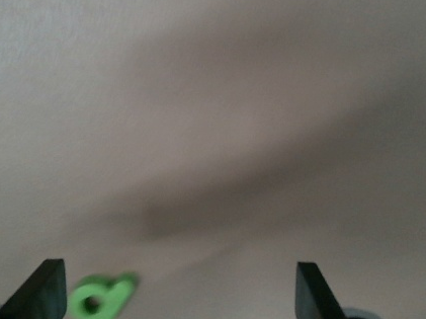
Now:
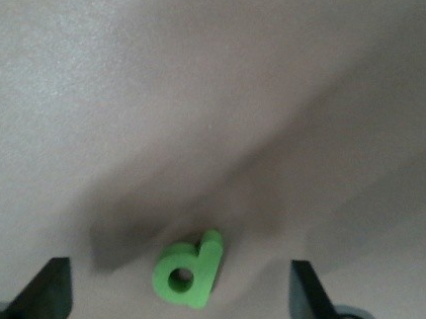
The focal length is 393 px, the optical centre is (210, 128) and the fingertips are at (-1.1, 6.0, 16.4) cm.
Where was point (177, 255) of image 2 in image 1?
[95, 285]
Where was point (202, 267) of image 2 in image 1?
[112, 300]
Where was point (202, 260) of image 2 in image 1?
[114, 295]
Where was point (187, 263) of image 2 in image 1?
[101, 293]
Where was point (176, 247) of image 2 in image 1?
[96, 278]
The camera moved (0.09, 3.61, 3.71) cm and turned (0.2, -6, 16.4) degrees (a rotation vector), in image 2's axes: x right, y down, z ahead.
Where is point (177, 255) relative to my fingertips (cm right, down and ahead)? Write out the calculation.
Same point in image 1: (95, 285)
Lens distortion: small
Without the rotation = (95, 285) rotated by (-0.2, 6, -16.4) degrees = (186, 304)
Disparity in y = 304 - 255 = 49 px
Pixels from centre = 304 - 128 = 176 px
Depth = (focal length * move down - pixels from centre * move ahead) / disparity = (393 * 3.61 - 176 * 3.71) / 49 = (1418.73 - 652.96) / 49 = 765.77 / 49 = 15.6 cm
Right of the camera = (x - centre x) * depth / focal length = (177 - 210) * 15.6 / 393 = -1.3 cm
Down from the camera = (y - centre y) * depth / focal length = (255 - 128) * 15.6 / 393 = 5.0 cm
From the fingertips = (right, down, depth) - fingertips = (-1.3, 5.0, 15.6) - (-1.1, 6.0, 16.4) = (-0.2, -1.0, -0.8) cm
If I closed now, would that point be between the fingertips? yes
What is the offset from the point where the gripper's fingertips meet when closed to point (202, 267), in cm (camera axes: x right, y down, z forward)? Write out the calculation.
Same point in image 1: (112, 300)
Lens distortion: small
Without the rotation = (112, 300) rotated by (-0.2, 6, -16.4) degrees = (206, 314)
Disparity in y = 314 - 267 = 47 px
Pixels from centre = 314 - 128 = 186 px
Depth = (focal length * move down - pixels from centre * move ahead) / disparity = (393 * 3.61 - 186 * 3.71) / 47 = (1418.73 - 690.06) / 47 = 728.67 / 47 = 15.5 cm
Right of the camera = (x - centre x) * depth / focal length = (202 - 210) * 15.5 / 393 = -0.3 cm
Down from the camera = (y - centre y) * depth / focal length = (267 - 128) * 15.5 / 393 = 5.5 cm
From the fingertips = (right, down, depth) - fingertips = (-0.3, 5.5, 15.5) - (-1.1, 6.0, 16.4) = (0.8, -0.5, -0.9) cm
If I closed now, would that point be between the fingertips? yes
